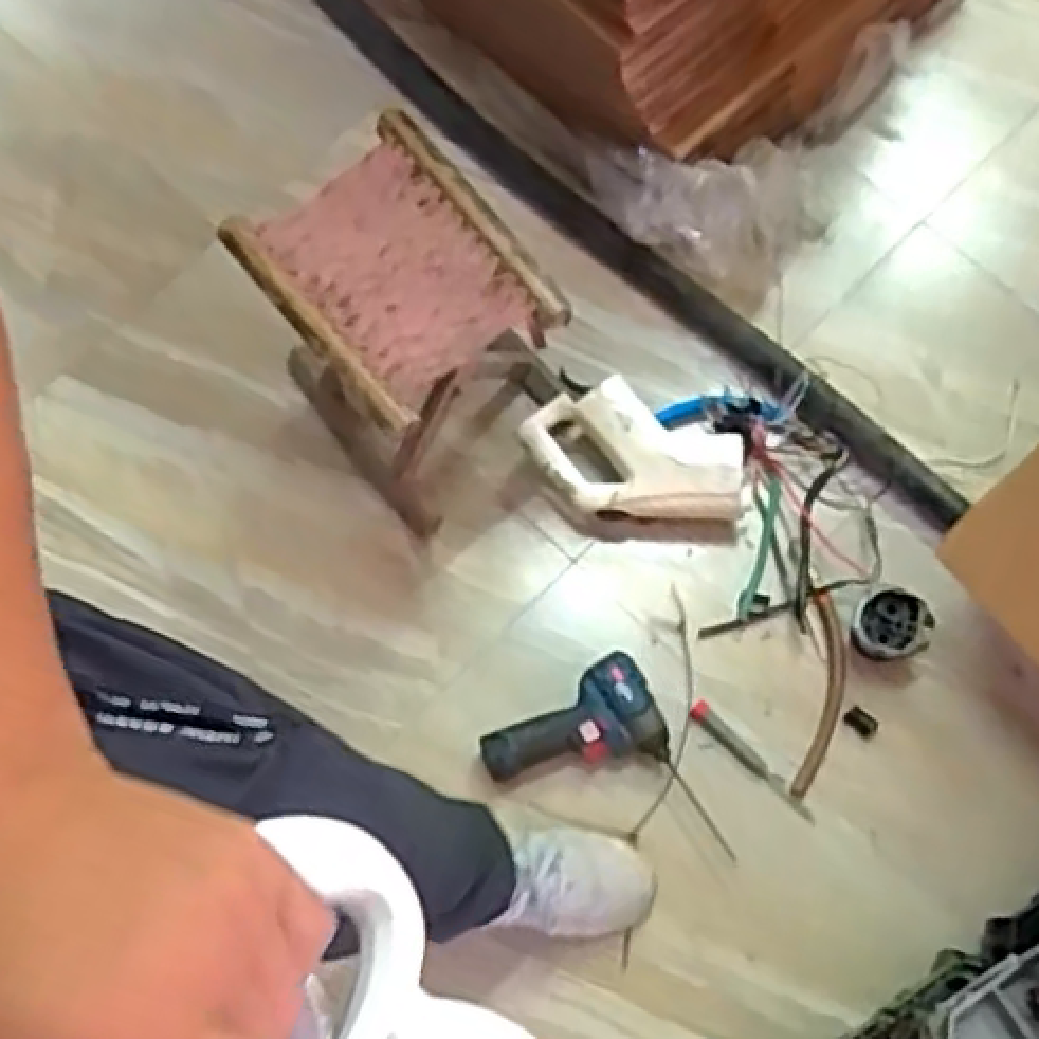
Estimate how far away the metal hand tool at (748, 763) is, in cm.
129.8
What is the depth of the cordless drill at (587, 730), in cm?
126.8
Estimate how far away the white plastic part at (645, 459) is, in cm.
135.1
